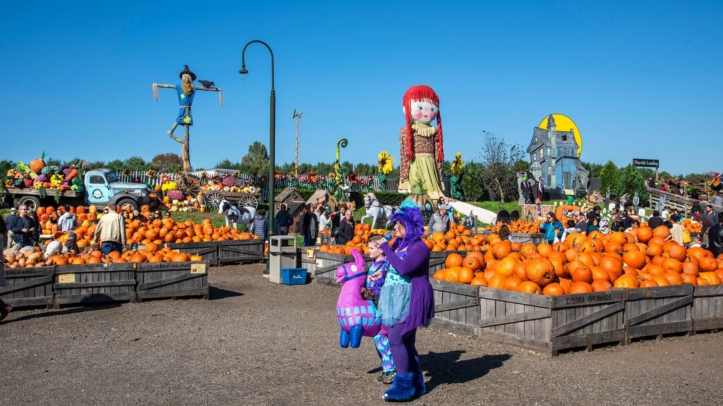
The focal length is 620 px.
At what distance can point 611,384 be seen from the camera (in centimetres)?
624

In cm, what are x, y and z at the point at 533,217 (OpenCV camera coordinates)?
(889, 74, 3206)

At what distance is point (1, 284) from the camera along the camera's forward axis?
9219 millimetres

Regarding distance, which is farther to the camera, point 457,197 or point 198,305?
point 457,197

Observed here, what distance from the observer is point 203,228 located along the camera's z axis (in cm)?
1761

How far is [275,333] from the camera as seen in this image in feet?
28.1

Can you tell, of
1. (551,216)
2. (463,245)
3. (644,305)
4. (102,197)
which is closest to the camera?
(644,305)

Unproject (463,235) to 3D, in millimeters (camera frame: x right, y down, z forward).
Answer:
(2789, 887, 16984)

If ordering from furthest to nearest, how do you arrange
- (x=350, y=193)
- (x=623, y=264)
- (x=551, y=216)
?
(x=350, y=193), (x=551, y=216), (x=623, y=264)

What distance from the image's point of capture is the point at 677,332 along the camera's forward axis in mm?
8516

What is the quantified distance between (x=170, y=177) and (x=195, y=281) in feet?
73.9

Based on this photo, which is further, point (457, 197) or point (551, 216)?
point (457, 197)

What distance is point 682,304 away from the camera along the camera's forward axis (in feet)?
28.0

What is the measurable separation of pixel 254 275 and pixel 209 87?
1876 cm

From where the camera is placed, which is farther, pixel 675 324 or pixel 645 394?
pixel 675 324

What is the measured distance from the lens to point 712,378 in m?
6.52

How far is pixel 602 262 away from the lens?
9.38 meters

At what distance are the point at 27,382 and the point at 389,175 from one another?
43.4 metres

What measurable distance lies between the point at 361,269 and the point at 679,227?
10976mm

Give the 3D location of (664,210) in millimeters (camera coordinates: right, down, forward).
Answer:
(15379, 357, 31562)

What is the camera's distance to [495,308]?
26.4ft

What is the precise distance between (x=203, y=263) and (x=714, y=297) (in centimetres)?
832

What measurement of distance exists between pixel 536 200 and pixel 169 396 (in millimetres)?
34989
